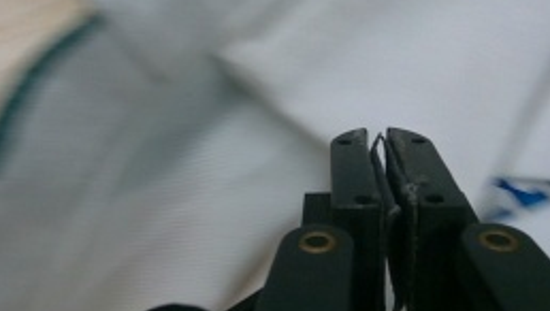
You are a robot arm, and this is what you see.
Along the viewing direction, how far away is the spot at (175, 237) (inches)? Number only. Answer: 7.9
Depth of the spot at (348, 231) from the viewer (inches)? Number only. Answer: 3.0
How far is the spot at (290, 252) from me, looking through this camera (inches)? Number only. Answer: 2.7
Which one is closer up, the spot at (128, 277) or the spot at (525, 194)? Answer: spot at (525, 194)
